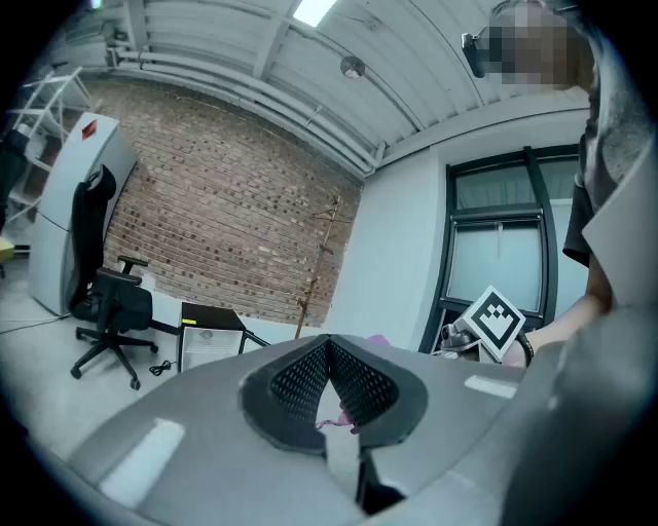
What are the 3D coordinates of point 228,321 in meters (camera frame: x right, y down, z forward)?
(-0.684, 0.411, 0.916)

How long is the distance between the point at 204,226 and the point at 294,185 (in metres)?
1.019

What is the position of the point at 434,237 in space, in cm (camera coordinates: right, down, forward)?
(85.2, -18.8, 111.3)

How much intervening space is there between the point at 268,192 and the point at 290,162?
0.455m

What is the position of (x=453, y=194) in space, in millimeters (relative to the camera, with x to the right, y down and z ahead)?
(1346, -718, 1338)

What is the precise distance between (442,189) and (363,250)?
3.444ft

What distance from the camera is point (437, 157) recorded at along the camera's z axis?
1.219 m

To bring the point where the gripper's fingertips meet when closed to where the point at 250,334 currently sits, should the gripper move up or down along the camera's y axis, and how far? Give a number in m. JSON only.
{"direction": "down", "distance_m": 0.413}

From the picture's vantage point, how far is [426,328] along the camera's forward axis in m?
1.111

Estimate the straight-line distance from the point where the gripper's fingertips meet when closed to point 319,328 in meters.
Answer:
1.947

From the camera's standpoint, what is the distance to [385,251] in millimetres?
1499

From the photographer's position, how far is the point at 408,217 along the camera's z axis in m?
1.366

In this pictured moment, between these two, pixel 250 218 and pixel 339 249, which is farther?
pixel 339 249

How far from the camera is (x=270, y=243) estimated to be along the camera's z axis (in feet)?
5.006

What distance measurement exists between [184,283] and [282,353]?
165.0 centimetres

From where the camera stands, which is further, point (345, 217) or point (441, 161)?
point (345, 217)

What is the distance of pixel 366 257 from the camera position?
169.2 cm

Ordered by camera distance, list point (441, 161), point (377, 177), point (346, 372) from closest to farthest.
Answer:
point (346, 372)
point (441, 161)
point (377, 177)

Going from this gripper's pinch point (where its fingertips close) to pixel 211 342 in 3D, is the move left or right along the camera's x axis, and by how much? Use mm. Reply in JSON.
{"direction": "left", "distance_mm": 859}

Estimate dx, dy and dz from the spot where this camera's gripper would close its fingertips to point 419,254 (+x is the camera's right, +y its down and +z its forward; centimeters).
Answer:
(74.3, -10.9, 106.8)

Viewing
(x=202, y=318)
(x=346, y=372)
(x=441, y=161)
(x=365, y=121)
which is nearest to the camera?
(x=346, y=372)

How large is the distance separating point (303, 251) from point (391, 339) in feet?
4.057

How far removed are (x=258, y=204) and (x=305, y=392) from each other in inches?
65.07

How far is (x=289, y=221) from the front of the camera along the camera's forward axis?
161.5 centimetres

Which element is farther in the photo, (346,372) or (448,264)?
(448,264)

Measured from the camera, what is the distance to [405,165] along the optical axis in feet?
5.118

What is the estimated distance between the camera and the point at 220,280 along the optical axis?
4.214ft
